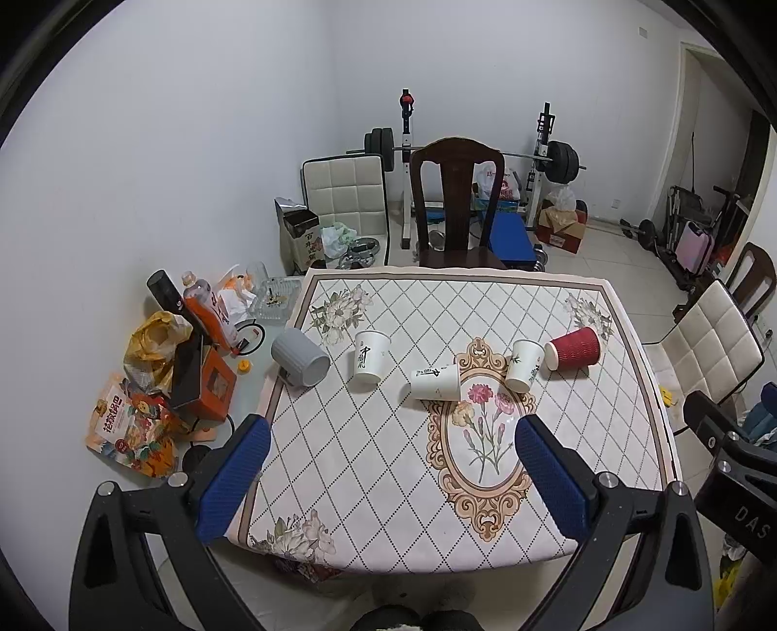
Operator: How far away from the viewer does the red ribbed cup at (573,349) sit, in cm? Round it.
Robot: 53
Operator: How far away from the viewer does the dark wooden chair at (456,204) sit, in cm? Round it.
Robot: 125
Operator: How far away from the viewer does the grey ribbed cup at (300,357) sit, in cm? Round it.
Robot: 56
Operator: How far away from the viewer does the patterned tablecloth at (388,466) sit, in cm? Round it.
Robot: 49
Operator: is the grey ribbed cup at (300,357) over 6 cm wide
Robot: Yes
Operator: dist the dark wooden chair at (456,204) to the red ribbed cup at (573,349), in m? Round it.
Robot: 0.94
